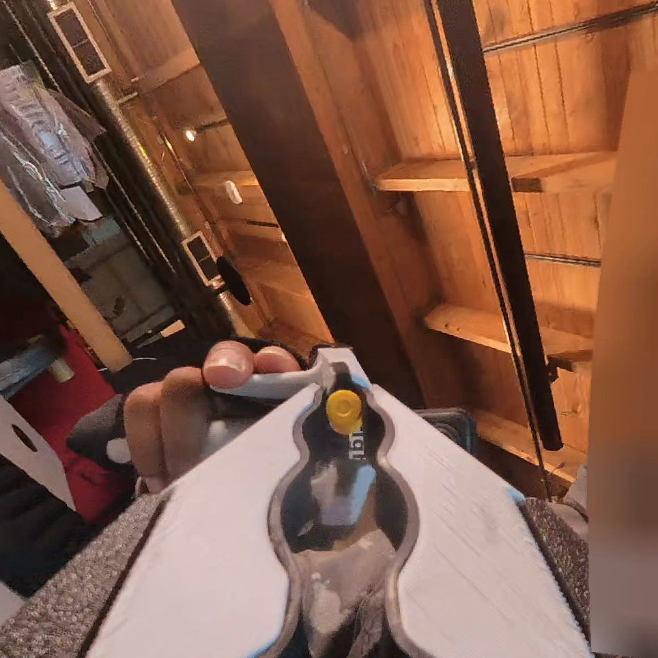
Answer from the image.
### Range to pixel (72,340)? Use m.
The picture puts pixel (72,340) at a depth of 0.731 metres.

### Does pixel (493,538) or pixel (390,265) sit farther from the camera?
Between pixel (390,265) and pixel (493,538), the one that lies farther from the camera is pixel (390,265).

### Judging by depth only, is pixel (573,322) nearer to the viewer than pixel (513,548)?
no

